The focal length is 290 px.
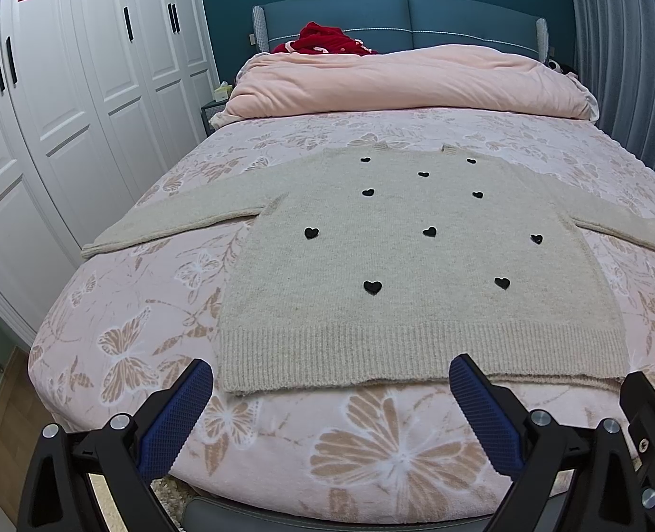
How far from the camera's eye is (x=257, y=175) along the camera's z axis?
573mm

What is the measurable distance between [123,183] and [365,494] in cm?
151.0

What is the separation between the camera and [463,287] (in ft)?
0.977

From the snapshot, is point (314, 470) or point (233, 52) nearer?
point (314, 470)

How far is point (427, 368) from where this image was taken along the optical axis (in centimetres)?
23.9

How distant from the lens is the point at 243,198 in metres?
0.507

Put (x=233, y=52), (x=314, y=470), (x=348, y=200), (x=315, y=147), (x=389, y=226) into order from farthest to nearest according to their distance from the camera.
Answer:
1. (x=233, y=52)
2. (x=315, y=147)
3. (x=348, y=200)
4. (x=389, y=226)
5. (x=314, y=470)

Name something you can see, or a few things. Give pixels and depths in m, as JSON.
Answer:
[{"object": "folded pink duvet", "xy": [406, 83], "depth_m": 0.860}, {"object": "red garment", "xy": [326, 41], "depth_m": 1.092}, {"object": "beige knit sweater", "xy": [406, 269], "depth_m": 0.331}, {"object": "bed", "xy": [131, 326], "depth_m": 0.315}]

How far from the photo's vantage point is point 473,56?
101.7cm

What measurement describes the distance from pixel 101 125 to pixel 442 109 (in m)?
1.442

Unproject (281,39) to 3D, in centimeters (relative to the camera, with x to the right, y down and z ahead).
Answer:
(-29.3, -145.5, 144.4)

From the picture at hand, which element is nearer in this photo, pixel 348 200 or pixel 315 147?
pixel 348 200

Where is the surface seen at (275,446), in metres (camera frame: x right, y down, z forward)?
(-0.045, 0.152, 0.211)

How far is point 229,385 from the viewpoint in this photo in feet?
0.818

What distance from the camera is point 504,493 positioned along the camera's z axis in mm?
156

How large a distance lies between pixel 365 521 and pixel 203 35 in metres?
2.502

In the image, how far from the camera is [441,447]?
0.192 metres

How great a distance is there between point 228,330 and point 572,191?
2.256 feet
